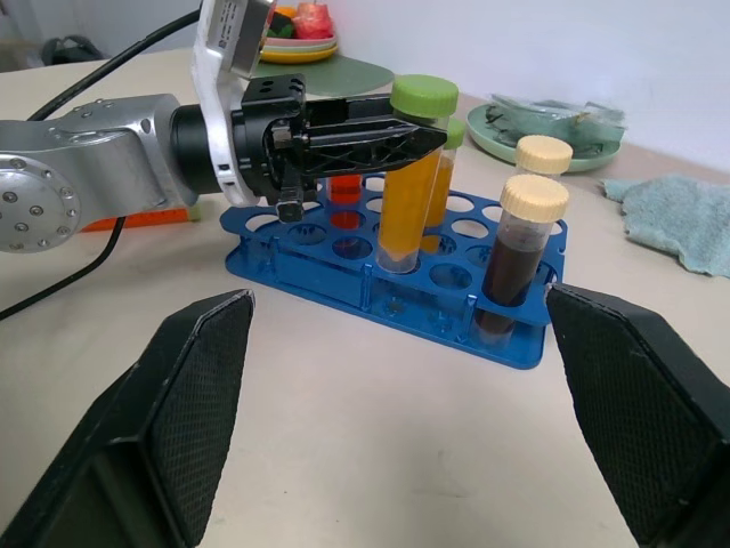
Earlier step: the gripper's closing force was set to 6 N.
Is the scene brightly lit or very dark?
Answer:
Brightly lit
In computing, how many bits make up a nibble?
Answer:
Four
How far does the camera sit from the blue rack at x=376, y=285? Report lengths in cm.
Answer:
30.2
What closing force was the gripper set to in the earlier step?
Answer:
6 N
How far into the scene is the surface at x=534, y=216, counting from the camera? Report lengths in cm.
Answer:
22.9
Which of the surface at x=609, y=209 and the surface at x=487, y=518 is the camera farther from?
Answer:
surface at x=609, y=209
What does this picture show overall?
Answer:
A robot arm's gripper is at a tube with a green cap in a blue rack on a pale table, with other capped tubes, dishes and a cloth nearby.
